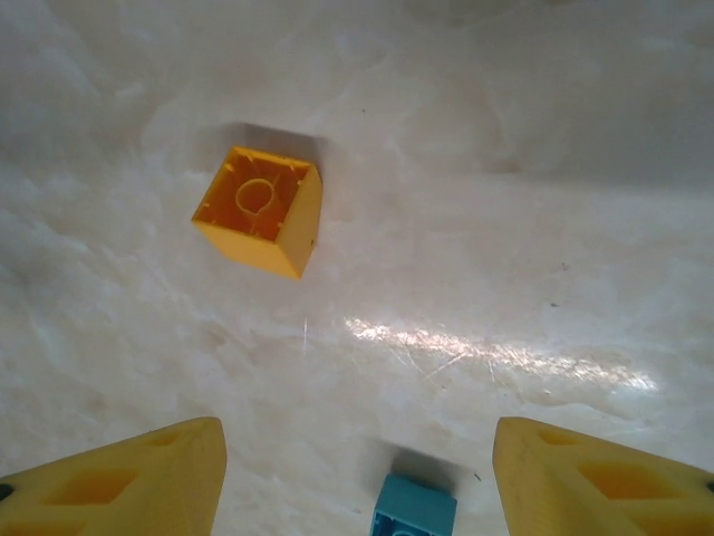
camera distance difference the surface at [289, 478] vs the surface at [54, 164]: 0.031 m
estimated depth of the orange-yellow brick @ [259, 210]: 0.141 m
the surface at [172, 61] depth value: 0.155 m
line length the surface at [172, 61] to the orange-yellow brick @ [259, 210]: 0.066 m
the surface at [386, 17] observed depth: 0.126 m
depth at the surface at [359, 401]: 0.188 m
